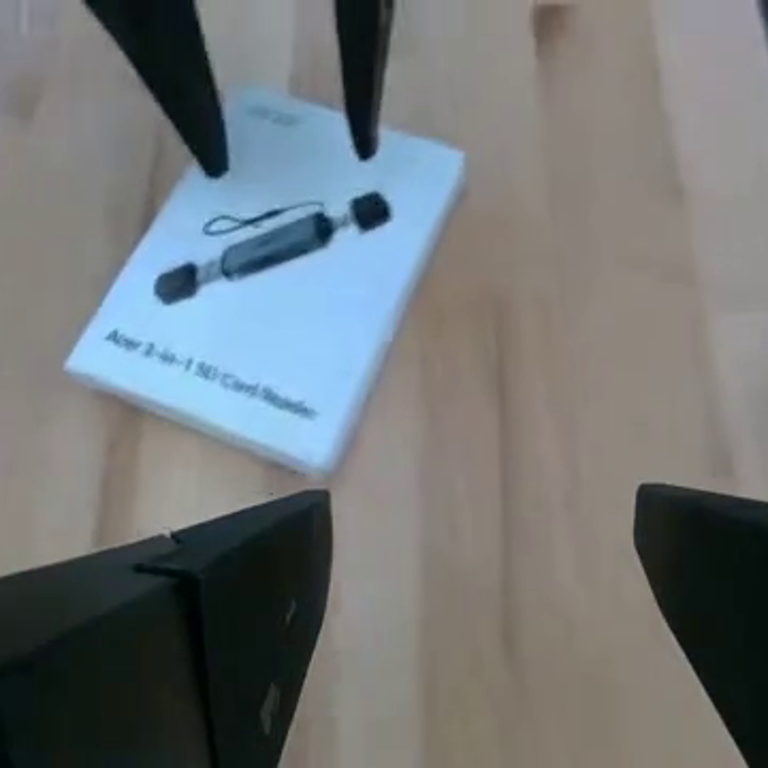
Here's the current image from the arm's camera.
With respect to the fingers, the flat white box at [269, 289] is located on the left.
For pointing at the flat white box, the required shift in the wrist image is up.
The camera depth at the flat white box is 21 centimeters.
